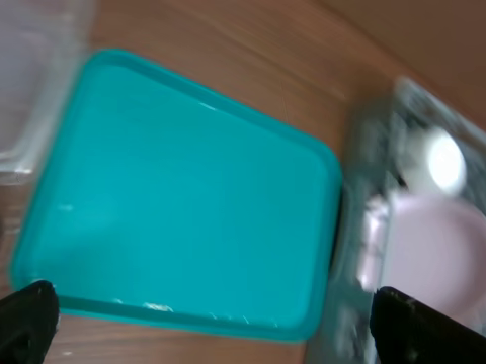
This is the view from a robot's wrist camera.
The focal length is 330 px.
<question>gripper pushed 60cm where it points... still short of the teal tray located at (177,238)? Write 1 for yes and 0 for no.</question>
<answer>0</answer>
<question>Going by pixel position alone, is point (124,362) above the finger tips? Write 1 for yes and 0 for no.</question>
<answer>0.</answer>
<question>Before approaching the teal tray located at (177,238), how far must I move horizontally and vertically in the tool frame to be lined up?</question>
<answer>It's 4.8cm left and 17.3cm down in the gripper's frame.</answer>
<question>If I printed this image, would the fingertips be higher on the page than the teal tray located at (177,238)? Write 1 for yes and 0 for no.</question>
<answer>0.</answer>
